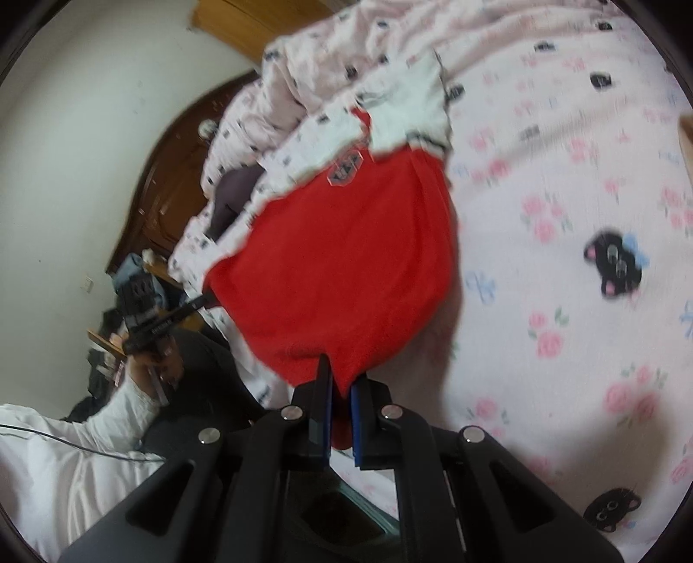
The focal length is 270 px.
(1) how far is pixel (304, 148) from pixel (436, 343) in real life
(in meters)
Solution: 0.513 meters
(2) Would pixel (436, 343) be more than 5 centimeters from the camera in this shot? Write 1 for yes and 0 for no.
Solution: 1
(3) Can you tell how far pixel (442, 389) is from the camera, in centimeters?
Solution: 12.1 centimeters
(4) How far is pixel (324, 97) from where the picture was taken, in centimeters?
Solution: 48.8 centimeters
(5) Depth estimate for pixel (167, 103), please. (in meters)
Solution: 1.184 meters
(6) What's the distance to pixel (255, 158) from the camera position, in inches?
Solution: 33.7 inches
